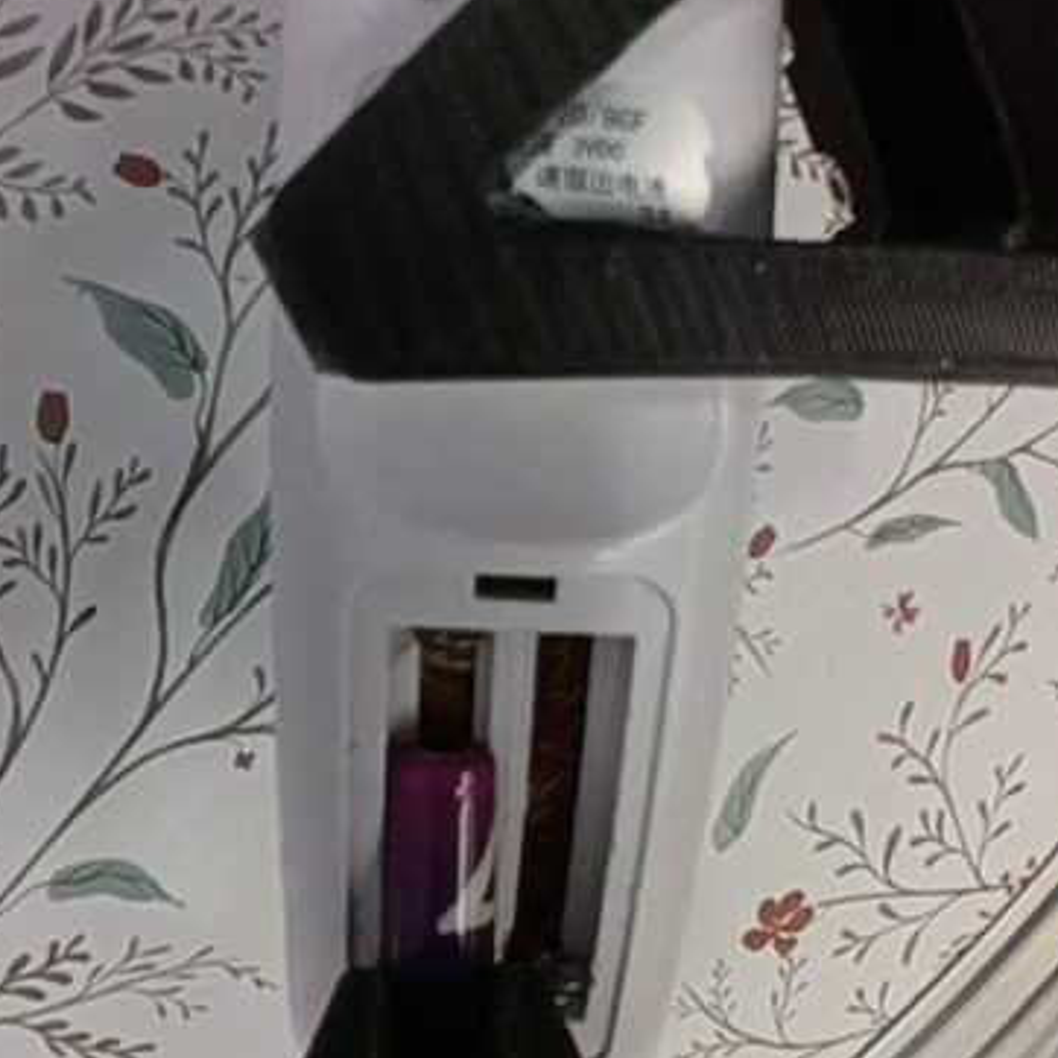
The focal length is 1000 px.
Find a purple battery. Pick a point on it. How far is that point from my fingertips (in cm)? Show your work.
Where the fingertips would meet: at (442, 1015), depth ~ 9.3 cm
Purple battery: at (436, 849), depth ~ 8.8 cm
Forward = object depth - fingertip depth = 8.8 - 9.3 = -0.5 cm
Right of the fingertips ~ -0.1 cm
Down from the fingertips ~ -2.1 cm
Straight-line distance = sqrt(forward**2 + right**2 + down**2) = sqrt((-0.5)**2 + (-0.1)**2 + (-2.1)**2) = 2.2 cm
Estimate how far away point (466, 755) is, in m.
0.089
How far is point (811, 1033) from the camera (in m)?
0.222
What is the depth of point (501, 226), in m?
0.067
